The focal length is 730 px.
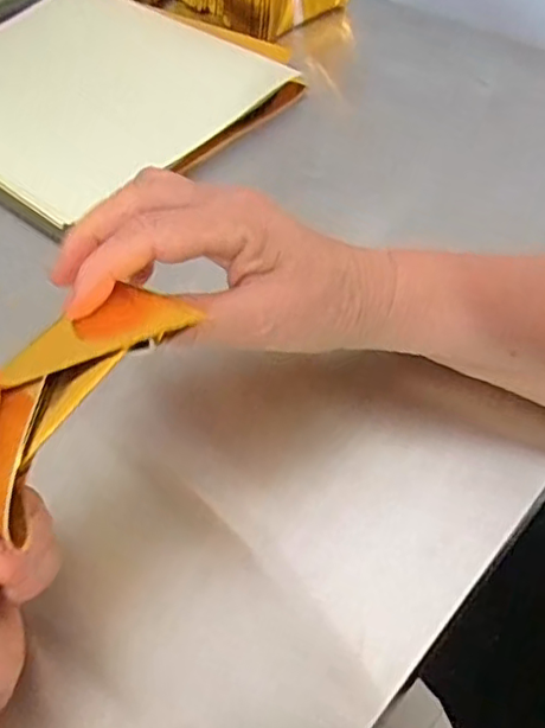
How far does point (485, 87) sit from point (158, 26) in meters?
0.26

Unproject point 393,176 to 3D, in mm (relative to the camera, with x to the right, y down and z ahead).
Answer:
(84, -131, 510)

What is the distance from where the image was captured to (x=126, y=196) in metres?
0.30

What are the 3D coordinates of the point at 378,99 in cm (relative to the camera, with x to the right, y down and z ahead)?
(7.6, -19.1, 52.6)

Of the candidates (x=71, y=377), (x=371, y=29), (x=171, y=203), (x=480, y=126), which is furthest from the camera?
(x=371, y=29)

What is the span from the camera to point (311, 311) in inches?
12.00

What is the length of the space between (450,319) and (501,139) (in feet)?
0.76

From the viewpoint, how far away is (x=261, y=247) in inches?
11.75

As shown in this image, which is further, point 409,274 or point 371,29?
point 371,29

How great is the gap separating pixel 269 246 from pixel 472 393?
139 millimetres

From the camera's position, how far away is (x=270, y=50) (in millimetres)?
537

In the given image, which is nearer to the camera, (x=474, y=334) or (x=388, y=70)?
(x=474, y=334)

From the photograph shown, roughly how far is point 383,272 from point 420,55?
0.30 meters

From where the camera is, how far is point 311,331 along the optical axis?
0.31 m

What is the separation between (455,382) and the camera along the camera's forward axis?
37.0 centimetres

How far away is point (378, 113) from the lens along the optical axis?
518 millimetres

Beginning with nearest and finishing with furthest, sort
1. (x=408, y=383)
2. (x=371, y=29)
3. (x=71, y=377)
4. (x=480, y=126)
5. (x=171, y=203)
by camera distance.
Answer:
(x=71, y=377), (x=171, y=203), (x=408, y=383), (x=480, y=126), (x=371, y=29)

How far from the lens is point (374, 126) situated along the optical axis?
1.684 ft

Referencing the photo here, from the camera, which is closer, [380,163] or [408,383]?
[408,383]

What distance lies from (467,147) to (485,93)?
0.155ft

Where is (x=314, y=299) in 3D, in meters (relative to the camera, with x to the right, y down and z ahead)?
(0.017, -0.027, 0.304)

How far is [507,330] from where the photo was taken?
32.5cm

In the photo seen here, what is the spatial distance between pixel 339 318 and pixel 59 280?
0.396ft
